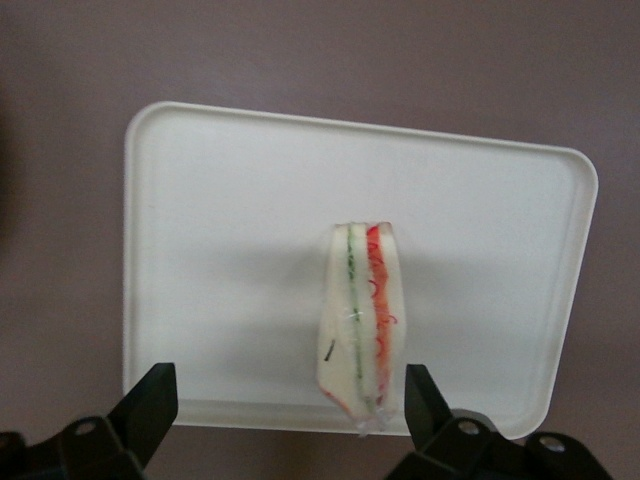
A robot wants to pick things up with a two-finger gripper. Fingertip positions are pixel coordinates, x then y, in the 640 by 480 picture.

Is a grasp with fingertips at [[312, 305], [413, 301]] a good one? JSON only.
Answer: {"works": true}

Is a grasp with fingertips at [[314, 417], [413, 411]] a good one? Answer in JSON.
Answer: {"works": false, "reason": "slips"}

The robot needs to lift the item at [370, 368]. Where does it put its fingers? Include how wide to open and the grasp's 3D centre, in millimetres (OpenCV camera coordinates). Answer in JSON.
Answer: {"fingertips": [[312, 319], [413, 321]], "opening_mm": 81, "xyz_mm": [32, 59, 306]}

